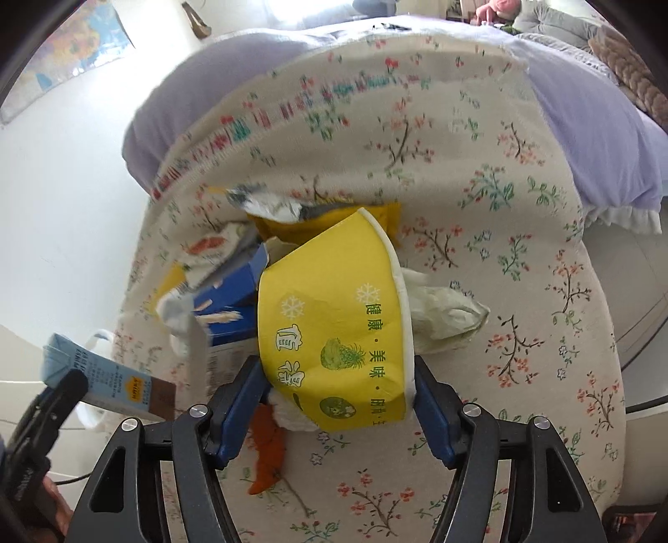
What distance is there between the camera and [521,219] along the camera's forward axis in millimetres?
168

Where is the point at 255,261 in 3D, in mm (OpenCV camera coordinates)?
(-48, -19, 146)

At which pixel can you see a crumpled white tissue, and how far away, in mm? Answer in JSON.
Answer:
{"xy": [447, 313], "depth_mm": 139}

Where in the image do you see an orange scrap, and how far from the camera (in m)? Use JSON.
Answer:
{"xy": [267, 455], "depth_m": 0.150}

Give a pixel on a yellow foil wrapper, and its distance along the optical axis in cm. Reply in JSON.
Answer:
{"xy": [292, 222], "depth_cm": 18.3}

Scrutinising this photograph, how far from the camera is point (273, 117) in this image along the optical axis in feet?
0.545

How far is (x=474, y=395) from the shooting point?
0.506ft

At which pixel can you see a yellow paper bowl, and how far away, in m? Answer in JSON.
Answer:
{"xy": [334, 326], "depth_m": 0.110}

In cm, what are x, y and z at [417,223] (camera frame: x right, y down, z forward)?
(6.7, -5.8, 19.8)

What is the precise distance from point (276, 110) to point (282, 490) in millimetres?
297

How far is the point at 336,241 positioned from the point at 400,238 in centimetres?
10.8

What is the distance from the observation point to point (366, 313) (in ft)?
0.358

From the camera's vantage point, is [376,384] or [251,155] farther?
[251,155]

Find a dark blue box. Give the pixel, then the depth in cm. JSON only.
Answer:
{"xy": [228, 293], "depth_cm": 14.4}

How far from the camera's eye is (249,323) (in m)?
0.134

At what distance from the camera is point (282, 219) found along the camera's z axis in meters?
0.182

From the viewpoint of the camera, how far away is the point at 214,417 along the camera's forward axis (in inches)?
2.77

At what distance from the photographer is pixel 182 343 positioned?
0.639 ft

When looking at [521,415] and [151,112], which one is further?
[151,112]

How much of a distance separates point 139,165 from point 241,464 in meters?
0.349

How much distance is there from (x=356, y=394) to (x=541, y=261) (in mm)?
209

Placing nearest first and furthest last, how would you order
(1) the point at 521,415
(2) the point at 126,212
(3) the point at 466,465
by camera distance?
(3) the point at 466,465 < (1) the point at 521,415 < (2) the point at 126,212
